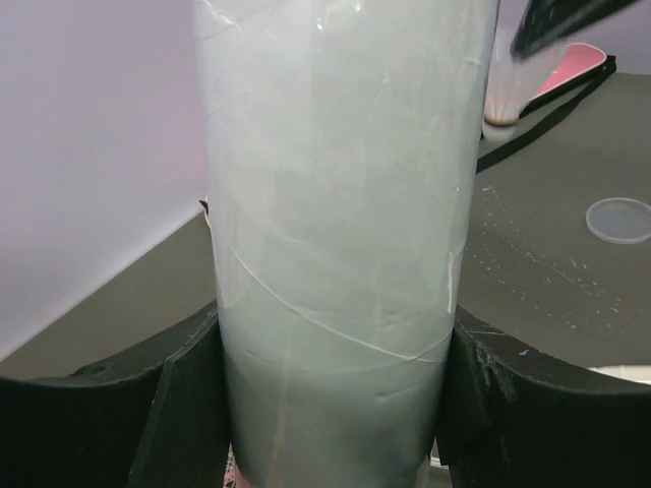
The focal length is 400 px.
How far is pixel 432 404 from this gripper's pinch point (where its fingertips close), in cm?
6.0

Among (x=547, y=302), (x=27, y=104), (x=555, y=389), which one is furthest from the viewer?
(x=27, y=104)

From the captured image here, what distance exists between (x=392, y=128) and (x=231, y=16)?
0.033 metres

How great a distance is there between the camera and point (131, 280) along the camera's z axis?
0.627 meters

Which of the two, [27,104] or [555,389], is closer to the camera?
[555,389]

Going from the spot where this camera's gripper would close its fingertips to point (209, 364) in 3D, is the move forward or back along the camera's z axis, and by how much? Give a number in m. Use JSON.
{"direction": "back", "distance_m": 0.051}

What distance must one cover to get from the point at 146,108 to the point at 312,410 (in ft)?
2.132

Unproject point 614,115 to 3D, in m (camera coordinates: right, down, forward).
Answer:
(0.400, -0.182, 0.553)

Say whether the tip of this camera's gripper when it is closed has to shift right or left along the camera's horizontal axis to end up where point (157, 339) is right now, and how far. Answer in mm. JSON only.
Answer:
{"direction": "left", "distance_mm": 43}

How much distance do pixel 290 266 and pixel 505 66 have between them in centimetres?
29.8

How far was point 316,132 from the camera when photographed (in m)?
0.067

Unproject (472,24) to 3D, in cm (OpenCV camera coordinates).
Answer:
(2.5, -3.8, 6.9)

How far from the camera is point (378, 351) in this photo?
8.1 centimetres

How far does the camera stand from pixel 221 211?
7.9 cm

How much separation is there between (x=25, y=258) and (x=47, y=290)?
0.063 meters

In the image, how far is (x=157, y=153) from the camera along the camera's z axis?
651 mm

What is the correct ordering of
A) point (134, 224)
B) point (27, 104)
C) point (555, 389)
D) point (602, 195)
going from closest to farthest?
1. point (555, 389)
2. point (602, 195)
3. point (27, 104)
4. point (134, 224)

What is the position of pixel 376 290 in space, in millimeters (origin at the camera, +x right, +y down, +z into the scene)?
(9, 9, 76)

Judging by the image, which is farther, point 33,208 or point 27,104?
point 33,208

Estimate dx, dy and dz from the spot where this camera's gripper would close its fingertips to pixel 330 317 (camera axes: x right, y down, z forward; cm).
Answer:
(-0.1, -0.5, -7.3)

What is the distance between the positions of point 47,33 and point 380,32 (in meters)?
0.624

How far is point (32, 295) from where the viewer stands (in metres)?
0.611

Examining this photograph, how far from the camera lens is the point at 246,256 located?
7.7 centimetres

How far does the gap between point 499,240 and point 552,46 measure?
234 mm

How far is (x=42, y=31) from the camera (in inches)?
19.71

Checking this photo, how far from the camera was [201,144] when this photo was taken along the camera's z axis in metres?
0.697

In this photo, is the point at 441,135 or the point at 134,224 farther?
the point at 134,224
